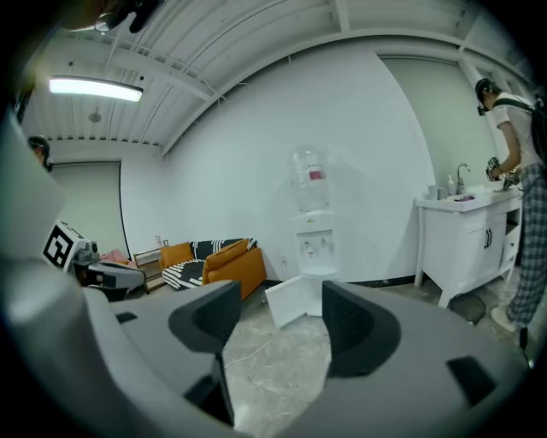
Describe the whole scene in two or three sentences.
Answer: This is a wide, round-edged view of a room with white walls, a ribbed white ceiling and a grey floor. A water dispenser stands against the wall, with an orange sofa to its left and a person at a white sink cabinet on the right. Parts of a grey and black gripper fill the bottom of the view.
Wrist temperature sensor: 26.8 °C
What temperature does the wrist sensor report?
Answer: The wrist sensor reports 26.8 °C.
Tell me the distance from the camera to the dispenser @ (314, 228).
Answer: Approximately 0.81 m.
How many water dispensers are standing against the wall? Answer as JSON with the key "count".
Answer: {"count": 1}
